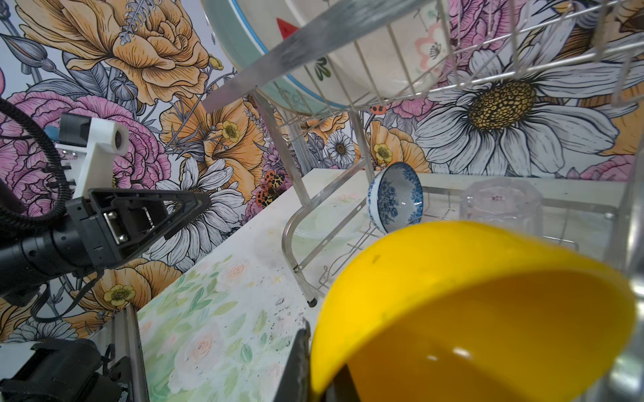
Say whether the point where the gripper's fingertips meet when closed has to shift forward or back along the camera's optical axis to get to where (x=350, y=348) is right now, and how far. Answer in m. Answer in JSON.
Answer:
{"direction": "back", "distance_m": 0.035}

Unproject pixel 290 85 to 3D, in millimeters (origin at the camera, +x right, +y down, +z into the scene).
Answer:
(-21, -103, 194)

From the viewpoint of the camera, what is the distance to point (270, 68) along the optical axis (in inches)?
5.81

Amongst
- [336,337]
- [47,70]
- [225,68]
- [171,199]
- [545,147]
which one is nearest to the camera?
[336,337]

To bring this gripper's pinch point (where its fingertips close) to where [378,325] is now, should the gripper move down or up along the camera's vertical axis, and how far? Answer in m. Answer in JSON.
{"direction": "up", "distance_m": 0.024}

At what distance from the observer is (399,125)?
59.6 centimetres

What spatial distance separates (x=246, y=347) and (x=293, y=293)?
0.379 ft

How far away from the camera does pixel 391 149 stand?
0.658 m

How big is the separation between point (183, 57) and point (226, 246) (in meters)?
0.514

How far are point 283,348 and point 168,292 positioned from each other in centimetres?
42.8

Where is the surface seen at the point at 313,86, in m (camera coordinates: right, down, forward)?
(-0.002, -0.100, 0.192)

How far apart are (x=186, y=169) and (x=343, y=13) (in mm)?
697

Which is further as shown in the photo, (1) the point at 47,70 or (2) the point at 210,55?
(2) the point at 210,55

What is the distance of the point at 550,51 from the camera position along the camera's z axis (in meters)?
0.355

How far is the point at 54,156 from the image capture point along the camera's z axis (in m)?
0.224

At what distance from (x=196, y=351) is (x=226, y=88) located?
1.417ft

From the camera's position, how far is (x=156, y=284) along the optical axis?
26.37 inches

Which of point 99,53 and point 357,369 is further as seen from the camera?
point 99,53

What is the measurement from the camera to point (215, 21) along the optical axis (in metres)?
0.188

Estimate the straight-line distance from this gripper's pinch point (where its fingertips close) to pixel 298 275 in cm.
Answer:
27.1

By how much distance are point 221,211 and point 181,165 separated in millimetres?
175

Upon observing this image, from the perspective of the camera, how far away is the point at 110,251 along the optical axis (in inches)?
7.79

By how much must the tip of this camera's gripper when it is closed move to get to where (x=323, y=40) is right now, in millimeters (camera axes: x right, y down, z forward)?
(5, -136, 25)

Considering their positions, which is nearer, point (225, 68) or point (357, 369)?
point (357, 369)

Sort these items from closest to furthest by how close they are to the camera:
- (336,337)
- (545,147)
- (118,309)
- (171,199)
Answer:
1. (336,337)
2. (171,199)
3. (545,147)
4. (118,309)

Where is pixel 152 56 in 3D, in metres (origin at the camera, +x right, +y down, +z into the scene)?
(-0.424, -0.382, 0.586)

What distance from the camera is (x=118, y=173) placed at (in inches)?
22.78
